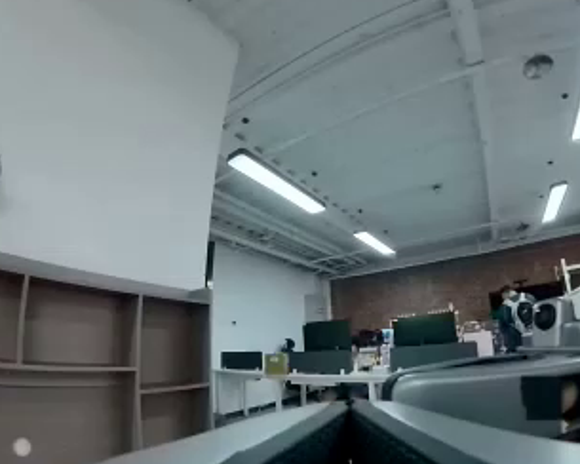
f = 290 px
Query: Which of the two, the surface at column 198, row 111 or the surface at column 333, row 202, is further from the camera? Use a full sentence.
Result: Between the surface at column 198, row 111 and the surface at column 333, row 202, the object deeper in the scene is the surface at column 333, row 202.
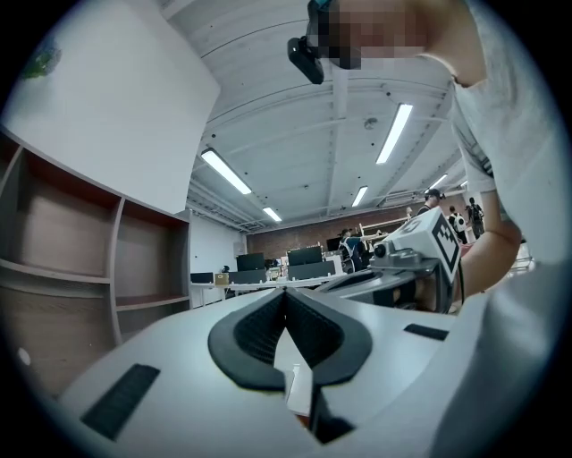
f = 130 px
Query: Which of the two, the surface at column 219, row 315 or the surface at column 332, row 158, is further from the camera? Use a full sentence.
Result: Between the surface at column 219, row 315 and the surface at column 332, row 158, the object deeper in the scene is the surface at column 332, row 158.
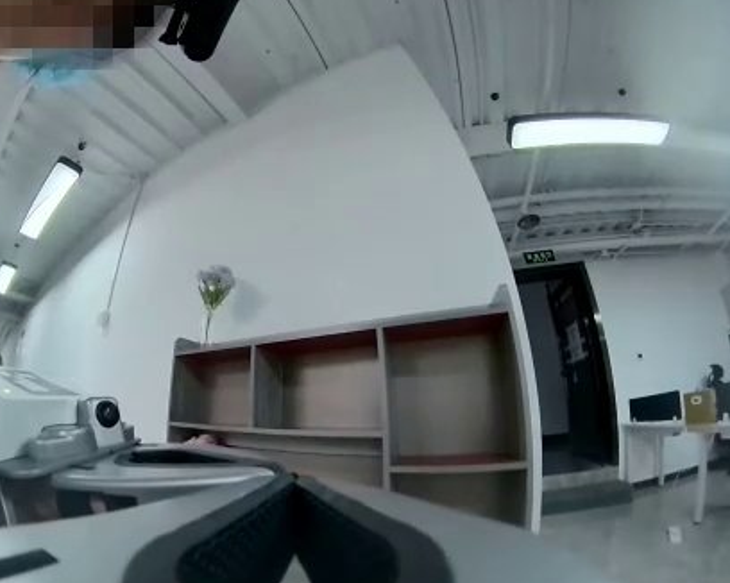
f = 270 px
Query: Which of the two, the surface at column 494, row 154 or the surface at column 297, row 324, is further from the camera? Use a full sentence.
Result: Between the surface at column 494, row 154 and the surface at column 297, row 324, the object deeper in the scene is the surface at column 494, row 154.
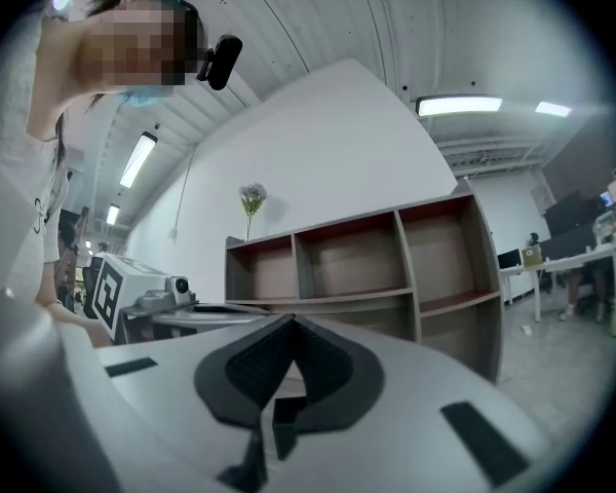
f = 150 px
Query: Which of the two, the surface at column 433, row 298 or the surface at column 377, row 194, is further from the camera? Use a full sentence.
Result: Between the surface at column 433, row 298 and the surface at column 377, row 194, the object deeper in the scene is the surface at column 377, row 194.
